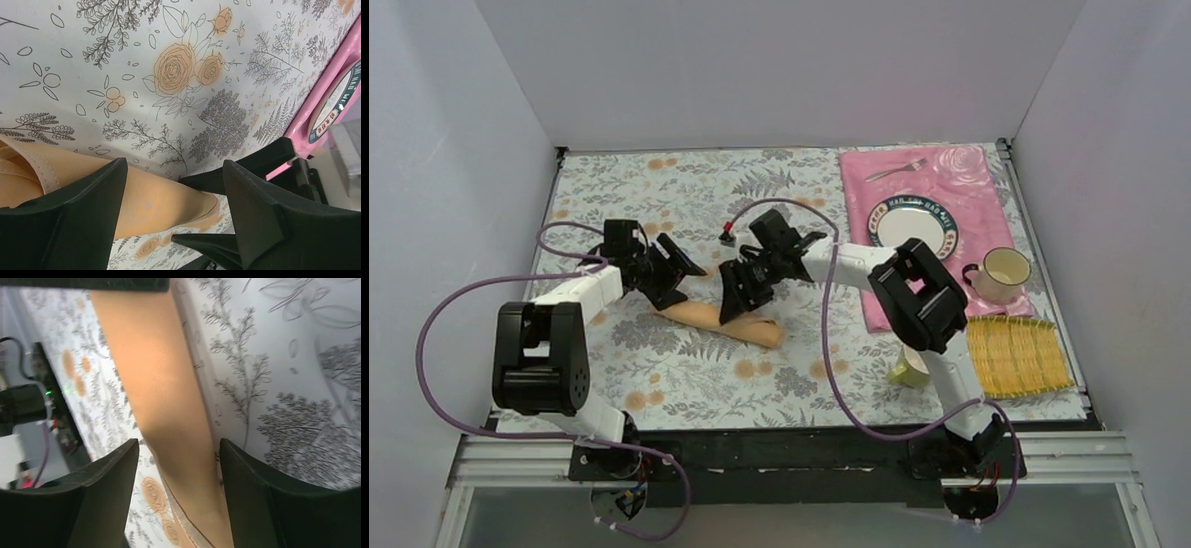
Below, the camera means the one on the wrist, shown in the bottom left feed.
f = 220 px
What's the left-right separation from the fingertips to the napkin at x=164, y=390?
9 mm left

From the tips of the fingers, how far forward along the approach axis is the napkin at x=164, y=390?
21 mm

